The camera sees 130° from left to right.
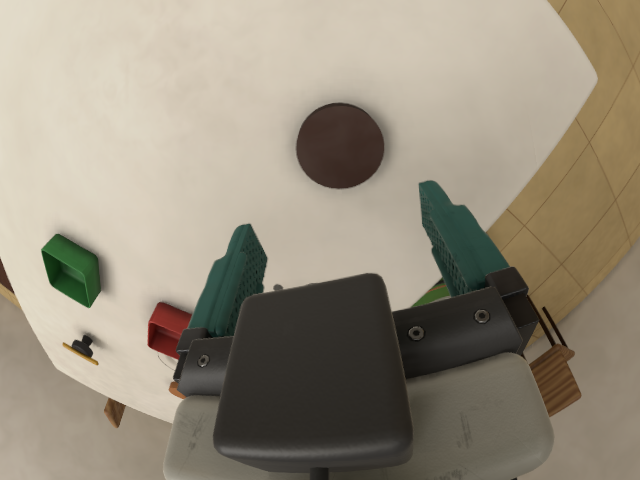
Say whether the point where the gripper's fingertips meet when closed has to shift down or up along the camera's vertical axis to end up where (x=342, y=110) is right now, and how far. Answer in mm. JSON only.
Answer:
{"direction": "up", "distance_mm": 100}

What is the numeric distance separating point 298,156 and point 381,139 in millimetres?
76

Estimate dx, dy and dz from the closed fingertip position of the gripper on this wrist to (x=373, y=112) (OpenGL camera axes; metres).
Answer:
(0.040, 0.109, -0.082)

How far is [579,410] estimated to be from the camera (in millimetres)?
1236

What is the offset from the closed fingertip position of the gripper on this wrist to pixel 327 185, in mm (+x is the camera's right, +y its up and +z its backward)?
(-3, 42, -107)

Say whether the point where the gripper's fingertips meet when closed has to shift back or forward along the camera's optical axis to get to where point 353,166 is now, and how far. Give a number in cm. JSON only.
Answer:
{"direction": "forward", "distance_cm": 9.5}

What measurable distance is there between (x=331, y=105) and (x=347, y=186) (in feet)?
0.26

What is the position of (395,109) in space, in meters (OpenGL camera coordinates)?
(0.070, 0.122, -0.237)

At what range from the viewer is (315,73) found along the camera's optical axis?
219 millimetres

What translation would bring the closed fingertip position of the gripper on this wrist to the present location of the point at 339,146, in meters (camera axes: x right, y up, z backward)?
(0.007, 0.074, -0.083)

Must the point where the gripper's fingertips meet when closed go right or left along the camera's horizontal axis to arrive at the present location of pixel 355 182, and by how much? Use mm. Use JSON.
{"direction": "right", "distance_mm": 24}

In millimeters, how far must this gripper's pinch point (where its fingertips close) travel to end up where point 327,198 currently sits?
142

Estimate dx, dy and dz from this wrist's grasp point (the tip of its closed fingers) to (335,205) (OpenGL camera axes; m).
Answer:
(0.007, 0.027, -0.142)

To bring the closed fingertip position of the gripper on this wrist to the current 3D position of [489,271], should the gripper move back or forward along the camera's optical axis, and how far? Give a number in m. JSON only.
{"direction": "back", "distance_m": 0.076}

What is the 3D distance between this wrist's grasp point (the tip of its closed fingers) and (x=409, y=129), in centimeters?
15.3

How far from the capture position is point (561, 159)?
3.209 ft

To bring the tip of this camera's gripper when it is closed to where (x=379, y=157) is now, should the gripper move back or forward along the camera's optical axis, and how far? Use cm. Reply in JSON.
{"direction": "forward", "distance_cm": 8.9}

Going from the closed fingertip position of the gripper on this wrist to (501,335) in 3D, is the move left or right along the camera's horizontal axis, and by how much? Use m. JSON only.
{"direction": "right", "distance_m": 0.034}

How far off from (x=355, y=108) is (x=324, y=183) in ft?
0.25

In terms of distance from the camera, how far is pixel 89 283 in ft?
1.10
